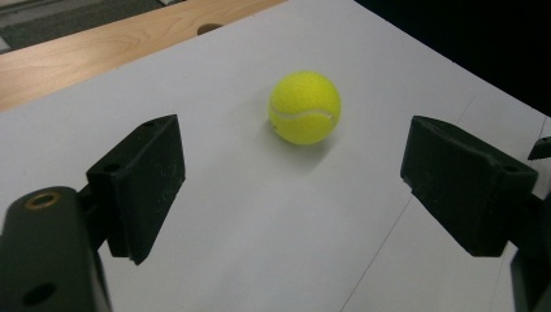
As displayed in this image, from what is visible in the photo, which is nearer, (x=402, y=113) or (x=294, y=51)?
(x=402, y=113)

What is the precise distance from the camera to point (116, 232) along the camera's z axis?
0.072 meters

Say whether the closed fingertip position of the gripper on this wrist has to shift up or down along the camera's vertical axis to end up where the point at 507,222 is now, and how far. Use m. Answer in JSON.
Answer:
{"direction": "down", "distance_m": 0.022}

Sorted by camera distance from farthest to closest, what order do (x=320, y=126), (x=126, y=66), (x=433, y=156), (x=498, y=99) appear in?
(x=498, y=99), (x=126, y=66), (x=320, y=126), (x=433, y=156)

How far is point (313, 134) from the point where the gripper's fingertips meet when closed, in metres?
0.137

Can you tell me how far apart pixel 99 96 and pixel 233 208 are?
6.65 inches

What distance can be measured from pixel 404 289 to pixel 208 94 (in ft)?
0.820

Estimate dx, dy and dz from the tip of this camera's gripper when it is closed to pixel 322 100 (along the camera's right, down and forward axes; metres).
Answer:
(0.034, -0.041, 0.124)

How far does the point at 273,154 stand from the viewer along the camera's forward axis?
26.4cm

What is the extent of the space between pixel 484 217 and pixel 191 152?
0.218 meters

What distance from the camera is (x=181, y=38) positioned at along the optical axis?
37.2cm

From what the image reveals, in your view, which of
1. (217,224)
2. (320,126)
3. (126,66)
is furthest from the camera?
(126,66)

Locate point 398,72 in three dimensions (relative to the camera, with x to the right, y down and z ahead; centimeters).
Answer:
(17.1, -11.7, 39.1)

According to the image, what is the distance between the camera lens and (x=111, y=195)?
0.068 meters

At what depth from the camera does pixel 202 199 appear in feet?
0.738

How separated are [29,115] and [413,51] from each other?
48.3 centimetres

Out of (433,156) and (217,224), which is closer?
(433,156)

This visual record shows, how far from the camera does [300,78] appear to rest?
238 millimetres

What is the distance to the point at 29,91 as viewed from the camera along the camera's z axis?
0.277 meters

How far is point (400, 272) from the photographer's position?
223mm

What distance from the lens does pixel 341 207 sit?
246 mm

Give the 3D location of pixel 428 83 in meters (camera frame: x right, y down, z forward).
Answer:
(0.212, -0.100, 0.389)

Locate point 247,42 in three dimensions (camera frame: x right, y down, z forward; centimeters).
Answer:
(-3.6, -14.6, 36.0)

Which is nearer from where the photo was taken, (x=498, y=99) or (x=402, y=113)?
(x=402, y=113)

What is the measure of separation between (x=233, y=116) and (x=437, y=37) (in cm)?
52.8

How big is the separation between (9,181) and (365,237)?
0.275 meters

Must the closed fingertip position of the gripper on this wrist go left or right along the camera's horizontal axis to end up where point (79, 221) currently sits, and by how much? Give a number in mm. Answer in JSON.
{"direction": "left", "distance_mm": 46}
